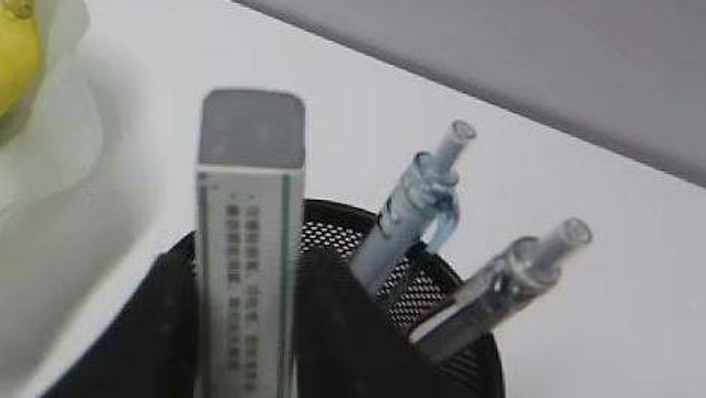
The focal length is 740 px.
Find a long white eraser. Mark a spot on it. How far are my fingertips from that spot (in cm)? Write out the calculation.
Where the fingertips would meet: pixel (249, 309), depth ≈ 12.1 cm
Long white eraser: pixel (248, 183), depth ≈ 10.6 cm
Forward = object depth − fingertip depth = 10.6 − 12.1 = -1.5 cm
Right of the fingertips ≈ 0.0 cm
Down from the fingertips ≈ -2.1 cm
Straight-line distance = √(forward² + right² + down²) = √((-1.5)² + 0.0² + (-2.1)²) = 2.6 cm
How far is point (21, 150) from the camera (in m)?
0.293
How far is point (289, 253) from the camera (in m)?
0.110
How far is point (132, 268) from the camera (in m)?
0.271
